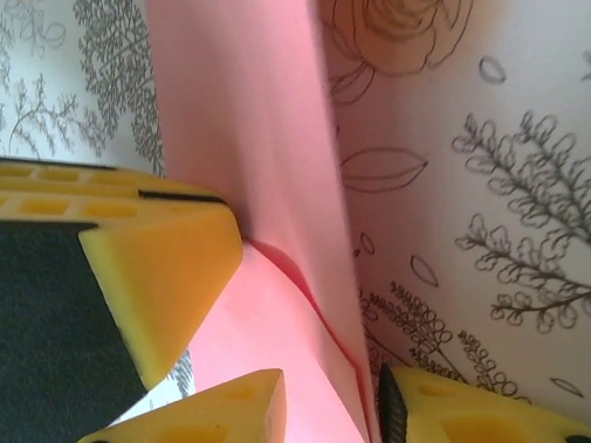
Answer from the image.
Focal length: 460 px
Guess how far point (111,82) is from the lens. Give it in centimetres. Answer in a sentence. Point (111,82) sits about 15.4 centimetres away.
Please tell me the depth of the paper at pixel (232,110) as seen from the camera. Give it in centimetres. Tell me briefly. 10.7 centimetres or so.
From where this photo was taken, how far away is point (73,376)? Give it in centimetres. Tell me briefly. Approximately 8.6 centimetres.
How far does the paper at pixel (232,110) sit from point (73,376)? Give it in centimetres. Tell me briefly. roughly 6.4 centimetres
